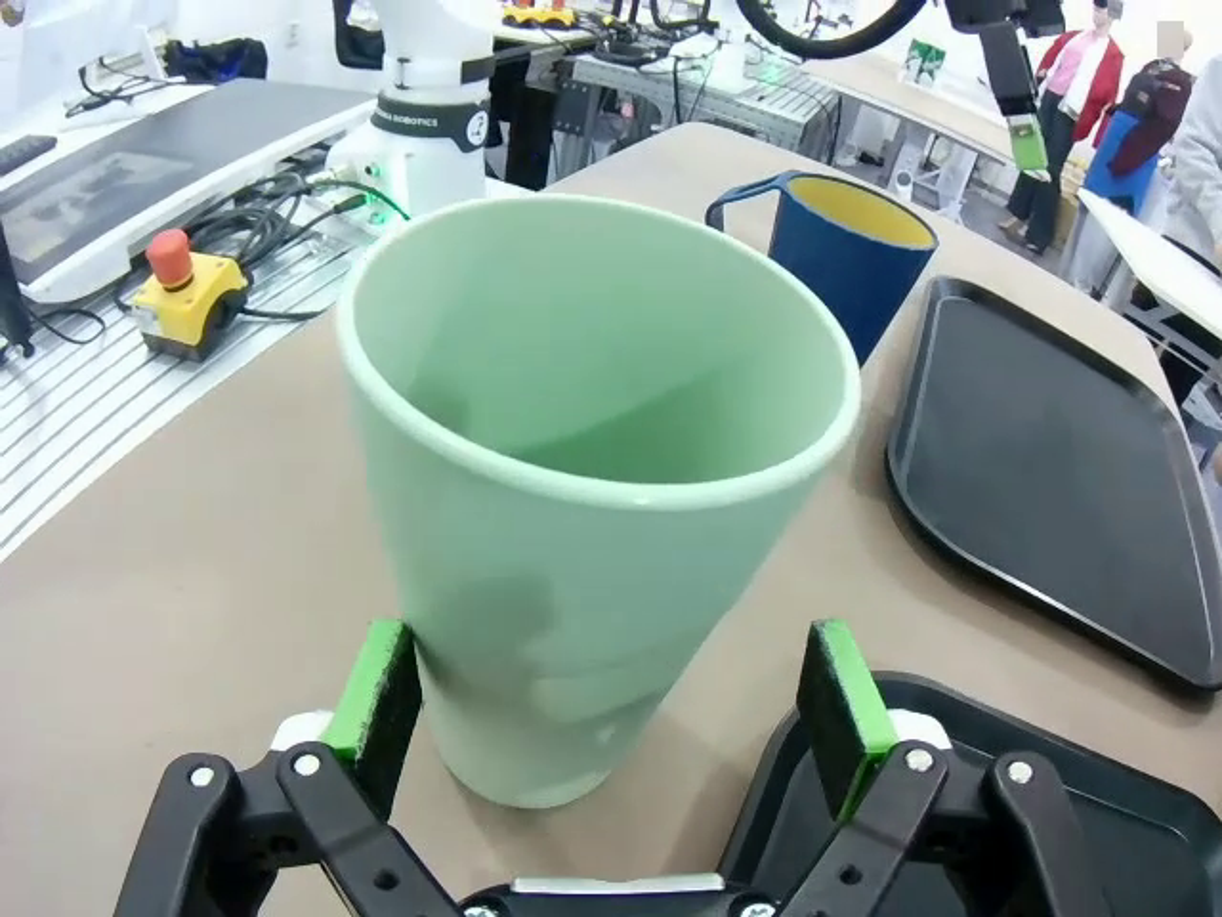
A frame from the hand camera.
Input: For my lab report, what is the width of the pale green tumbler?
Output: 76 mm.
